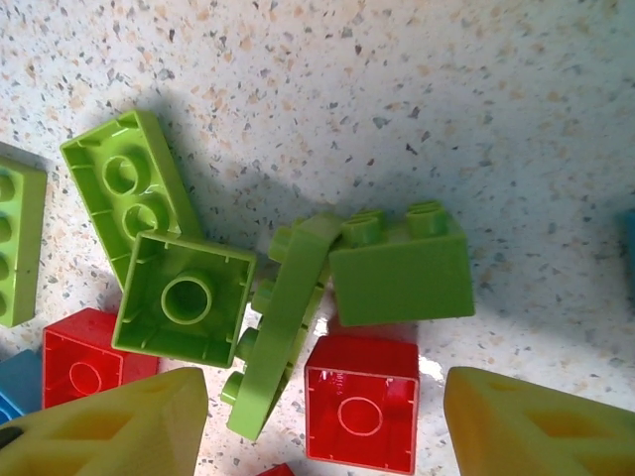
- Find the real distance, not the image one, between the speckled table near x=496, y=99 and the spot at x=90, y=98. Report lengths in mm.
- 131 mm
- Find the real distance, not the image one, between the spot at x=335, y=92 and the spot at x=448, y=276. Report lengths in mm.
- 62 mm
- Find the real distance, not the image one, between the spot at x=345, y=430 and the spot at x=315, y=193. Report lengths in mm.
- 74 mm
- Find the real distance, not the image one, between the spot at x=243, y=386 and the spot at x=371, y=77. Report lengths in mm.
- 96 mm
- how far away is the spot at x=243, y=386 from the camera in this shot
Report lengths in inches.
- 4.4 in
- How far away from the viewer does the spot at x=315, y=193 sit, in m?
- 0.122 m
